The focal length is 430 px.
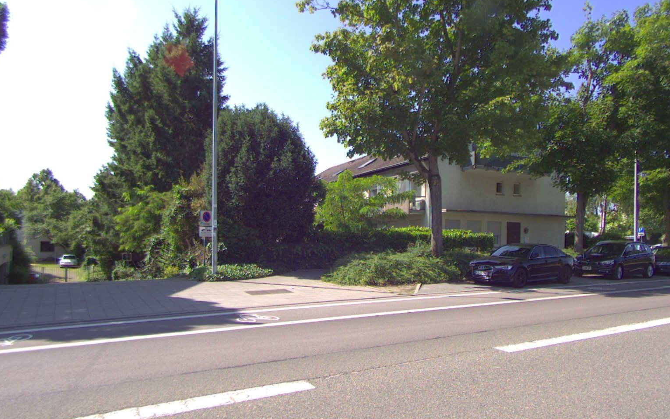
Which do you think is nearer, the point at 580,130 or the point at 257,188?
the point at 257,188

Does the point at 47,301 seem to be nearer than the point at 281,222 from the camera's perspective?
Yes

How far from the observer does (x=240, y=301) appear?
390 inches

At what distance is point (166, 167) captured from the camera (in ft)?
84.2

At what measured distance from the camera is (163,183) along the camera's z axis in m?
28.9

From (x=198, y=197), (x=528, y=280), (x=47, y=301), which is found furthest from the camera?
(x=198, y=197)

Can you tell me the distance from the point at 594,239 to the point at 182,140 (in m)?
31.4

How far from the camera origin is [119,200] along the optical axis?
93.4 feet

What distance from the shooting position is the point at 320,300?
1036cm

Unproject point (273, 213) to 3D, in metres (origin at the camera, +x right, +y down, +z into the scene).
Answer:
(-2.46, 0.14, 17.05)

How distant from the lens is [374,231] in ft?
66.7

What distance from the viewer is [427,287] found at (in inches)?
524

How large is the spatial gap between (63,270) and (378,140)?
41.4 meters

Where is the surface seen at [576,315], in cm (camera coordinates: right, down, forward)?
(451, 191, 823)

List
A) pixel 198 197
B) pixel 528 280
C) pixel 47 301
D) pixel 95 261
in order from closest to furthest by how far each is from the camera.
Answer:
1. pixel 47 301
2. pixel 528 280
3. pixel 198 197
4. pixel 95 261

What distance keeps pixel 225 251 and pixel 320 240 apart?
4469mm

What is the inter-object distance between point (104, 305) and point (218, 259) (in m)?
5.11

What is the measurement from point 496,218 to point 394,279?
19.1 meters

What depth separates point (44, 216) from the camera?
5392 centimetres

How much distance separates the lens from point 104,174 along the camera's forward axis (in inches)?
1357

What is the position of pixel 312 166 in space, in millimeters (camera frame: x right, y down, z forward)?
(-911, -1666, 17391)

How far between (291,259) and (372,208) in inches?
166

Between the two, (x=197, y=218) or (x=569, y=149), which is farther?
(x=569, y=149)
